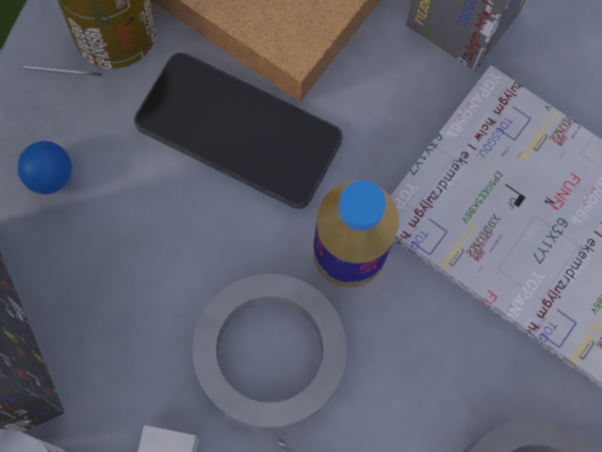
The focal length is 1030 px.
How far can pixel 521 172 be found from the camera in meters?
0.786

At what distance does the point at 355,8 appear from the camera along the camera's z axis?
79.5cm

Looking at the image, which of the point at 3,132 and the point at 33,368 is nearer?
the point at 33,368

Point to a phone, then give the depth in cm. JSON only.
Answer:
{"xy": [239, 130], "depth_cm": 79.5}

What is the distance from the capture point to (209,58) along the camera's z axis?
82.0cm

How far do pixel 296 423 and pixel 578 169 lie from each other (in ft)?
0.945

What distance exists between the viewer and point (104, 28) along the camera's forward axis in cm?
74.8

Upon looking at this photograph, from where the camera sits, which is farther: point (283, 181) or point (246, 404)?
point (283, 181)

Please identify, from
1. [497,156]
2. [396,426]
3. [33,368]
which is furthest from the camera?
[497,156]

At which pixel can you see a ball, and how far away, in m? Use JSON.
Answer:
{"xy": [44, 168], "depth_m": 0.750}

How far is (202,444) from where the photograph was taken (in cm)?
73.3

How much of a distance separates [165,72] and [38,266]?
0.180 metres

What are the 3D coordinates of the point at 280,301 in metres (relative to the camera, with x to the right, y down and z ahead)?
(-0.015, 0.055, 0.755)

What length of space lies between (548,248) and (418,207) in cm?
10.2

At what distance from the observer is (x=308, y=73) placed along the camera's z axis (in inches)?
30.65

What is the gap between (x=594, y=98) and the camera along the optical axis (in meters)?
0.820

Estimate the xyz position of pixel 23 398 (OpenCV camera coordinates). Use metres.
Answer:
(-0.172, 0.107, 0.638)

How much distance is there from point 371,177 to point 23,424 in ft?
1.024

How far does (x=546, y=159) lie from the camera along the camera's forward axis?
79.0 centimetres
